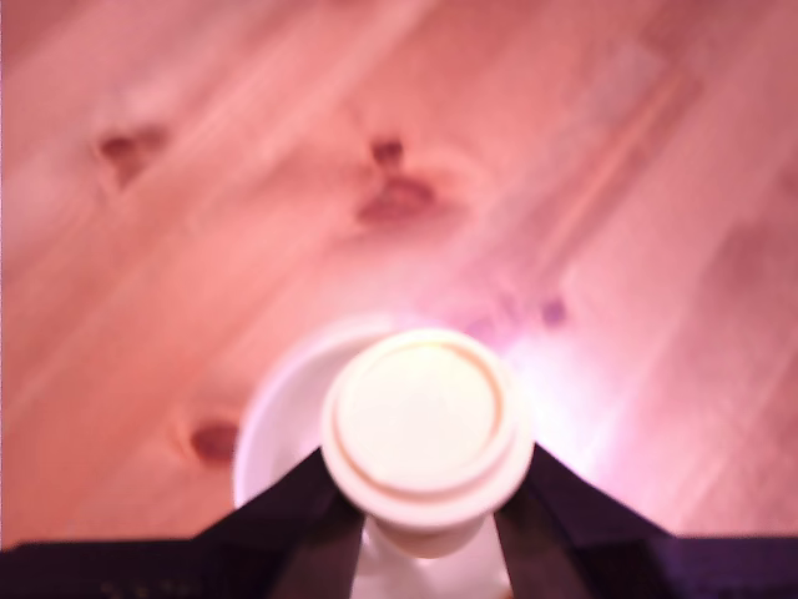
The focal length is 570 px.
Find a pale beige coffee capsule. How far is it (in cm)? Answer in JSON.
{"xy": [428, 426], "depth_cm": 8.5}
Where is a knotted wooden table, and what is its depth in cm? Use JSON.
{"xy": [225, 200], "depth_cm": 25.7}
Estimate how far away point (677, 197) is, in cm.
25.7
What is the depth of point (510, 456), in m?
0.09
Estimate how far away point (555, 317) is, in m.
0.24
